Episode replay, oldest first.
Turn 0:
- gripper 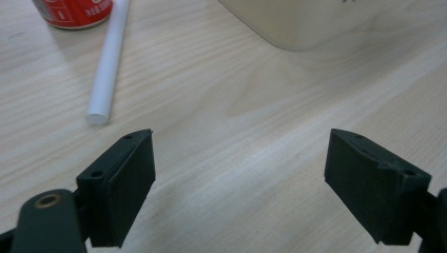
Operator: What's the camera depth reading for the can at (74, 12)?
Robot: 17.2 cm
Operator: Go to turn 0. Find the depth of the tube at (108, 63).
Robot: 15.8 cm
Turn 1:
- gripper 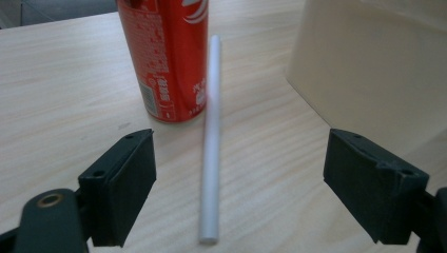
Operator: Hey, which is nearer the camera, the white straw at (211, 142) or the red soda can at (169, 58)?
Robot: The red soda can
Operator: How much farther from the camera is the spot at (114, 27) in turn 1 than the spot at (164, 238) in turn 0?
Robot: 18.0 cm
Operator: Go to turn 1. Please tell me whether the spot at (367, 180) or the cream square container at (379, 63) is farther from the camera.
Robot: The cream square container at (379, 63)
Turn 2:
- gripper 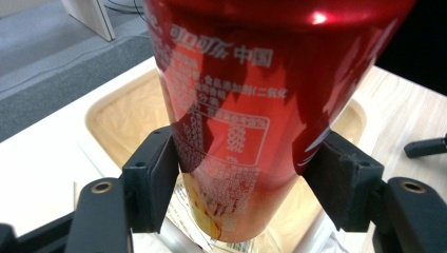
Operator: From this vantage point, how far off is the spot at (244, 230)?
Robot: 9.6 cm
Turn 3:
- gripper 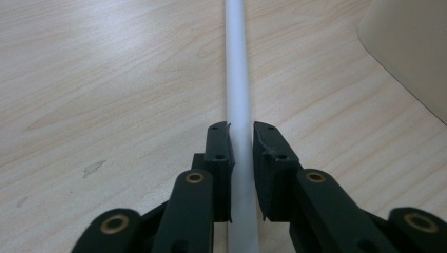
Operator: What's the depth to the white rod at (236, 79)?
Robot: 11.9 cm
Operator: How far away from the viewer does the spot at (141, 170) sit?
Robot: 11.0 cm
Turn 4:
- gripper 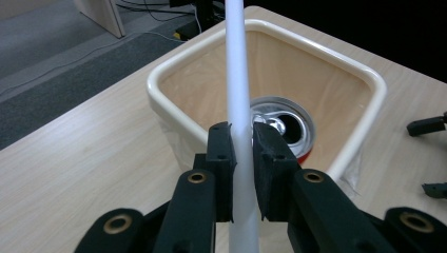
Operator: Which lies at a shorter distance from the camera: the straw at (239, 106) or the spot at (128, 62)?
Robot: The straw at (239, 106)
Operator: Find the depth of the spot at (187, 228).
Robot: 5.3 cm
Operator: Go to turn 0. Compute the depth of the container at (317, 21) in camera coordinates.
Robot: 16.9 cm
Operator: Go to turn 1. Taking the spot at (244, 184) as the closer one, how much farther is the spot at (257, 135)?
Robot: 2.8 cm
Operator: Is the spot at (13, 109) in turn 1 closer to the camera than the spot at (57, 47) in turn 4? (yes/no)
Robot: Yes
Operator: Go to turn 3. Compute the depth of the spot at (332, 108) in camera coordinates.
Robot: 12.6 cm
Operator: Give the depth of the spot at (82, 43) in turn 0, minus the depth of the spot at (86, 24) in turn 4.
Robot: -145.9 cm
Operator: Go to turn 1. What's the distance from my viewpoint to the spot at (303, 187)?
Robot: 17.5 cm
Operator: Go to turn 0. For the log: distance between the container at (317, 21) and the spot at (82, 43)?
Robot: 18.1 cm
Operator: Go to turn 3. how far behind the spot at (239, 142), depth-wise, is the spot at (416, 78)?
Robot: 2.9 cm
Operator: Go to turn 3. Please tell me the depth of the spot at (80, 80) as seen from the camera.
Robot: 13.0 cm
